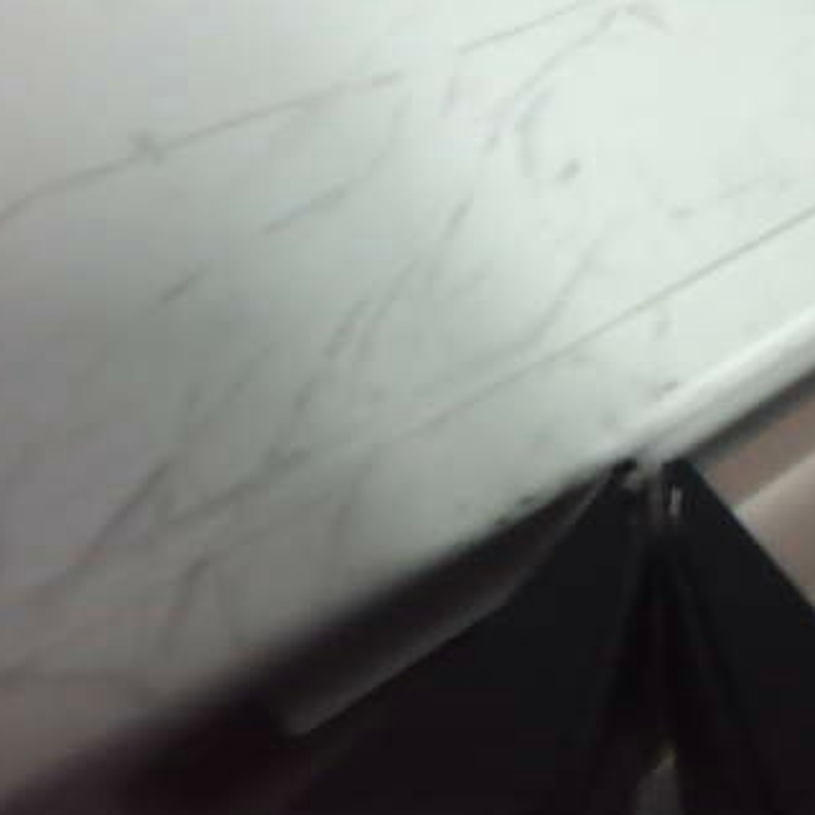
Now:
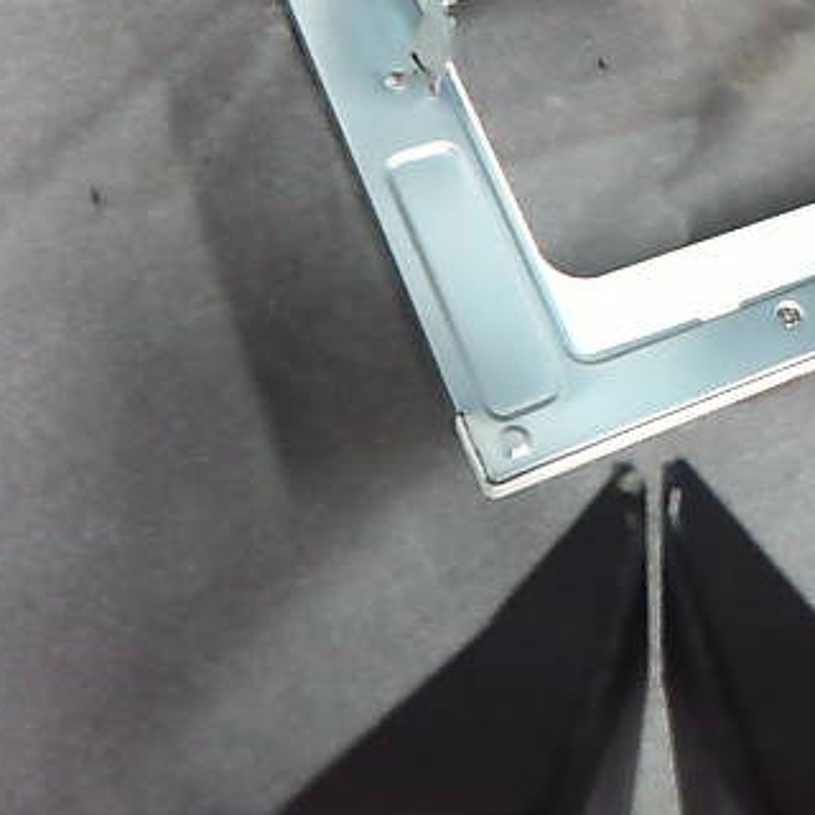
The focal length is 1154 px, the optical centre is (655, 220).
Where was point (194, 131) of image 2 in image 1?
out of view
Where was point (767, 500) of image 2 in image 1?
out of view
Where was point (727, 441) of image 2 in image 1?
out of view
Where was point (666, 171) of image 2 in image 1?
out of view
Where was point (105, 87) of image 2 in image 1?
out of view
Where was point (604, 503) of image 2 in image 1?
on the gripper
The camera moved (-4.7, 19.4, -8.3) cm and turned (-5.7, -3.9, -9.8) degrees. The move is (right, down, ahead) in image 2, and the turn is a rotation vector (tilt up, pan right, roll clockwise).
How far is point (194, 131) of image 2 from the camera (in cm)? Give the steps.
Same point in image 1: out of view, so can't triangulate
Estimated depth ≈ 31.5 cm
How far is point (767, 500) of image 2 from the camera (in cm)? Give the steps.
Same point in image 1: out of view, so can't triangulate
Estimated depth ≈ 30.5 cm
